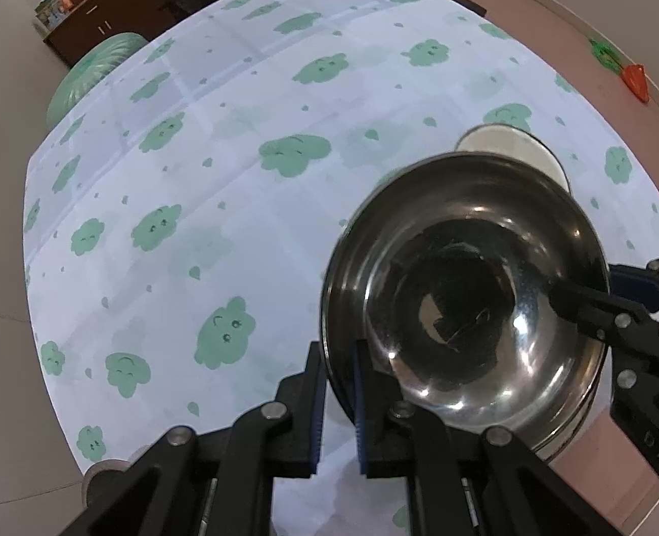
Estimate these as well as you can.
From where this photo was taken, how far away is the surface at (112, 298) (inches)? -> Around 11 in
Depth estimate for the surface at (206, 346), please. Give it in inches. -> Around 10 in
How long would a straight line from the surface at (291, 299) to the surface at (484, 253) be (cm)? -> Around 16 cm
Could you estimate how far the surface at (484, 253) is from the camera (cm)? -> Around 14 cm
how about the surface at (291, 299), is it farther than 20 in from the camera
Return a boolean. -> False
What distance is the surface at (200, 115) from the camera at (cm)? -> Around 31 cm
